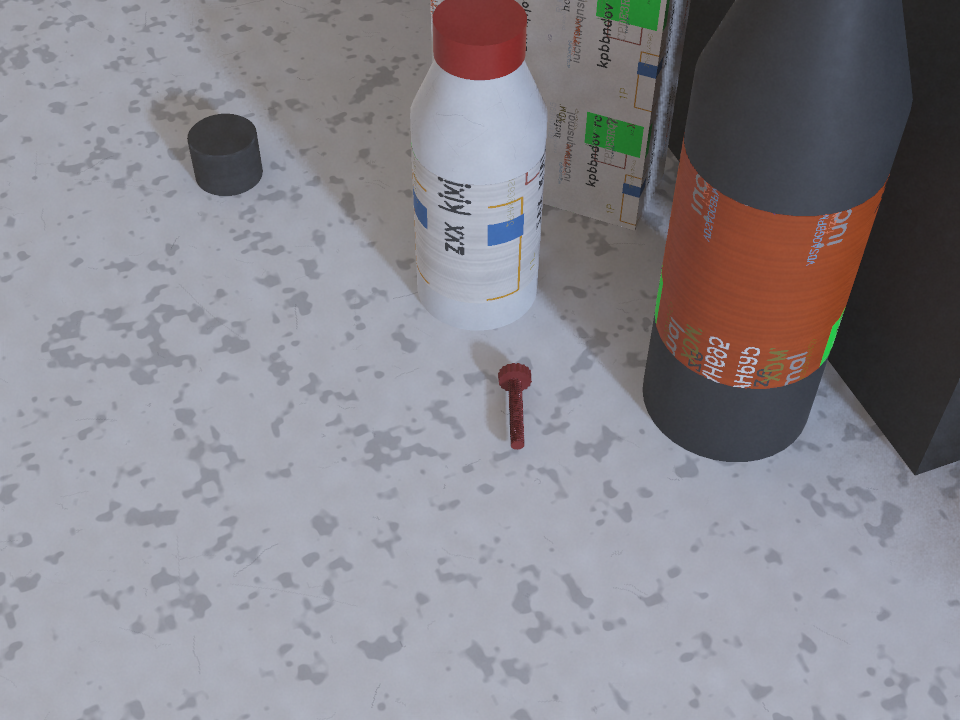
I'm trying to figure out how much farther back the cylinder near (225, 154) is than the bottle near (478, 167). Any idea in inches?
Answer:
The gap is 4 in.
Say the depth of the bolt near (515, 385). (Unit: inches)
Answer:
That's 18 in.
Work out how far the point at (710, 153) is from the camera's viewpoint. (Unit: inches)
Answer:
Around 14 in.
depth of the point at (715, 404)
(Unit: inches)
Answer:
About 16 in.
